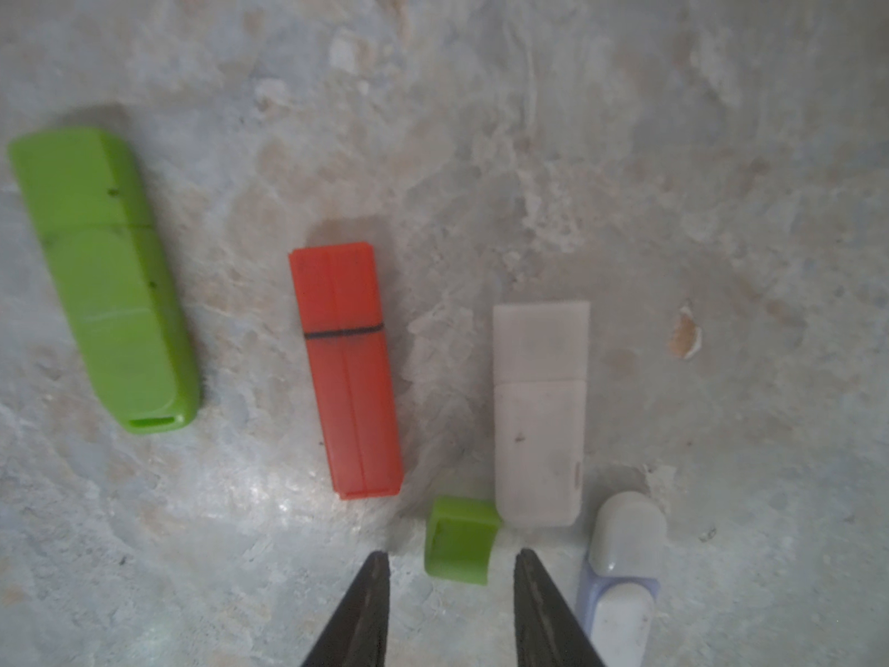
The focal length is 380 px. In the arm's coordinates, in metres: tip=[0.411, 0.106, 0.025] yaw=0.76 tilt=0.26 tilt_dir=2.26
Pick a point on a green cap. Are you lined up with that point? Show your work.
Green cap: pixel (461, 540)
Going straight down, the gripper lands at: (453, 565)
Offset right in the image ≈ 0.001 m
Offset up in the image ≈ 0.007 m
Image right, in the arm's axes = (cos(yaw), sin(yaw)) = (cos(0.76), sin(0.76)) = (0.725, 0.689)
Image up, in the arm's axes = (-sin(yaw), cos(yaw)) = (-0.689, 0.725)
Move = offset right × image right + offset up × image up = 0.001 × (0.725, 0.689) + 0.007 × (-0.689, 0.725) = (-0.004, 0.006) m
New position = tip + move = (0.411, 0.106) + (-0.004, 0.006) = (0.407, 0.112) m
Length of the move = √((-0.004)² + 0.006²) = 0.007 m
Lined up (within 0.02 m)? 0.007 < 0.02, so yes
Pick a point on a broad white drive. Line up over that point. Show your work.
Broad white drive: pixel (539, 413)
Going straight down, the gripper lands at: (453, 565)
Offset right in the image ≈ 0.020 m
Offset up in the image ≈ 0.038 m
Image right, in the arm's axes = (cos(yaw), sin(yaw)) = (cos(0.76), sin(0.76)) = (0.725, 0.689)
Image up, in the arm's axes = (-sin(yaw), cos(yaw)) = (-0.689, 0.725)
Move = offset right × image right + offset up × image up = 0.020 × (0.725, 0.689) + 0.038 × (-0.689, 0.725) = (-0.012, 0.041) m
New position = tip + move = (0.411, 0.106) + (-0.012, 0.041) = (0.399, 0.147) m
Length of the move = √((-0.012)² + 0.041²) = 0.043 m
Lined up before moving (within 0.02 m)? 0.043 ≥ 0.02, so no
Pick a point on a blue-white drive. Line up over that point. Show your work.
Blue-white drive: pixel (623, 578)
Going straight down, the gripper lands at: (453, 565)
Offset right in the image ≈ 0.045 m
Offset up in the image ≈ -0.005 m
Image right, in the arm's axes = (cos(yaw), sin(yaw)) = (cos(0.76), sin(0.76)) = (0.725, 0.689)
Image up, in the arm's axes = (-sin(yaw), cos(yaw)) = (-0.689, 0.725)
Move = offset right × image right + offset up × image up = 0.045 × (0.725, 0.689) + (-0.005) × (-0.689, 0.725) = (0.036, 0.027) m
New position = tip + move = (0.411, 0.106) + (0.036, 0.027) = (0.447, 0.133) m
Length of the move = √(0.036² + 0.027²) = 0.045 m
Lined up before moving (within 0.02 m)? 0.045 ≥ 0.02, so no
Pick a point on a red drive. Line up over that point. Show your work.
Red drive: pixel (345, 369)
Going straight down, the gripper lands at: (453, 565)
Offset right in the image ≈ -0.025 m
Offset up in the image ≈ 0.048 m
Image right, in the arm's axes = (cos(yaw), sin(yaw)) = (cos(0.76), sin(0.76)) = (0.725, 0.689)
Image up, in the arm's axes = (-sin(yaw), cos(yaw)) = (-0.689, 0.725)
Move = offset right × image right + offset up × image up = -0.025 × (0.725, 0.689) + 0.048 × (-0.689, 0.725) = (-0.051, 0.018) m
New position = tip + move = (0.411, 0.106) + (-0.051, 0.018) = (0.360, 0.124) m
Length of the move = √((-0.051)² + 0.018²) = 0.054 m
Lined up before moving (within 0.02 m)? 0.054 ≥ 0.02, so no
